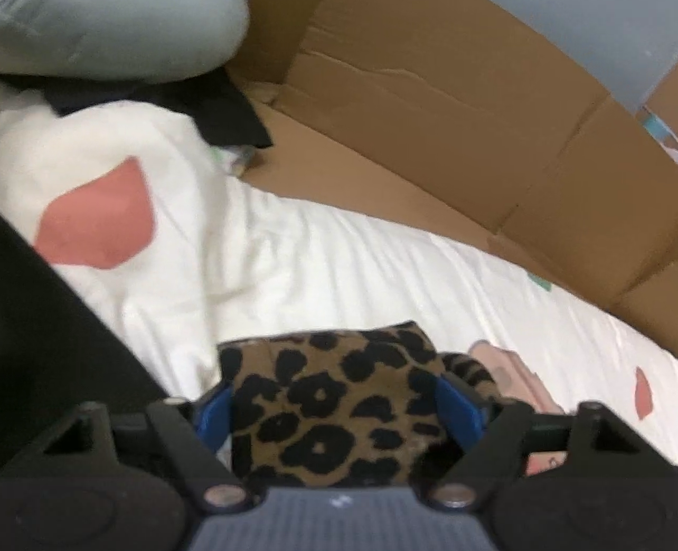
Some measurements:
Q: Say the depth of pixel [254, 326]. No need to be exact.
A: 21 cm
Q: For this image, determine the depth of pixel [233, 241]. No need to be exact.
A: 21 cm
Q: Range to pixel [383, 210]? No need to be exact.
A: 34 cm
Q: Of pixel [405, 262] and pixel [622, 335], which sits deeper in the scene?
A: pixel [622, 335]
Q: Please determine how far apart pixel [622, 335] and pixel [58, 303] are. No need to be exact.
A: 52 cm
